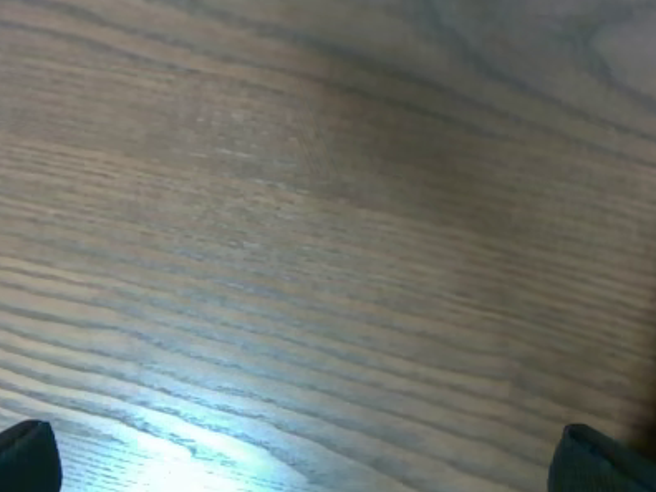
Q1. Tell me the distance from the viewpoint to point column 75, row 57. In cm, please.
A1. around 27.6 cm

Q2. Tell me the distance between the camera and point column 514, row 93. In cm, please.
A2. around 28.6 cm

Q3. Point column 537, row 0 is how far from the camera (cm)?
A3. around 29.0 cm

Q4. What is the depth value of point column 224, row 337 (cm)?
A4. around 27.1 cm

Q5. Camera-to-point column 60, row 24 range (cm)?
A5. around 27.7 cm

